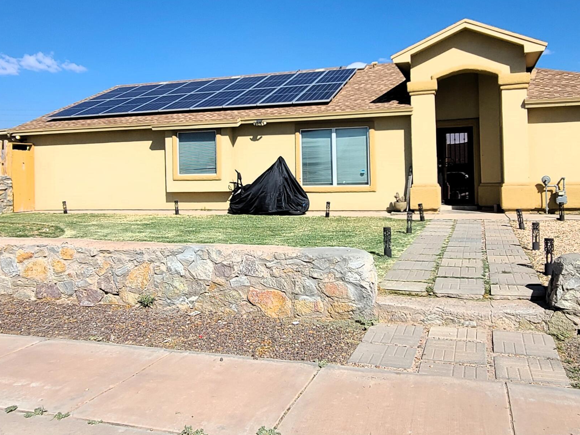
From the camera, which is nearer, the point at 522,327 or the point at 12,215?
the point at 522,327

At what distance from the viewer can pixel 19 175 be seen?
18.3 m

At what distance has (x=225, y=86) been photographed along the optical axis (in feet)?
66.2

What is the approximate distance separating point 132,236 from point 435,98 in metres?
9.68

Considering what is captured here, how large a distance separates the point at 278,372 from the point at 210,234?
22.0 ft

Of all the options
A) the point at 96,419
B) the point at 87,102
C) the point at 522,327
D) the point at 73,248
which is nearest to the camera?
the point at 96,419

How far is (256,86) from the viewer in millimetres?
19297

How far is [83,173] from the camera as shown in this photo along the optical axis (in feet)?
59.7

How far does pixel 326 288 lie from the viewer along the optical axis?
5.51 m

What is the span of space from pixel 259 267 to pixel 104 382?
6.30 feet

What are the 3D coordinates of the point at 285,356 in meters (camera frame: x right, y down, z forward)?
(-0.03, 1.19, 4.81)

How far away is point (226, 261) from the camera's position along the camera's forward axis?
581 centimetres

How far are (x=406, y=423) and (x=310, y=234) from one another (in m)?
7.07

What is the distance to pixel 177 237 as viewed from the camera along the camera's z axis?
411 inches

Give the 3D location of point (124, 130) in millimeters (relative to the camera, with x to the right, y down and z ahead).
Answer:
(-5306, -2828, 17302)

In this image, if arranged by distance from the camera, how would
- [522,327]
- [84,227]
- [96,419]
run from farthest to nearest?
[84,227] > [522,327] > [96,419]

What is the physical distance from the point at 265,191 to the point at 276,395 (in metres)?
11.4

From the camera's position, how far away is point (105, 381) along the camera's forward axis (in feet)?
14.2

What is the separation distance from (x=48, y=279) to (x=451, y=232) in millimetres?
7497

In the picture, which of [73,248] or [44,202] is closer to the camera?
[73,248]

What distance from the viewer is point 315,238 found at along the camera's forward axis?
393 inches

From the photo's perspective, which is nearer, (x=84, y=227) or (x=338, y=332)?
(x=338, y=332)

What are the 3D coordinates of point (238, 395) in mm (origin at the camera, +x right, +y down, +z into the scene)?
(-364, 1258, 3989)
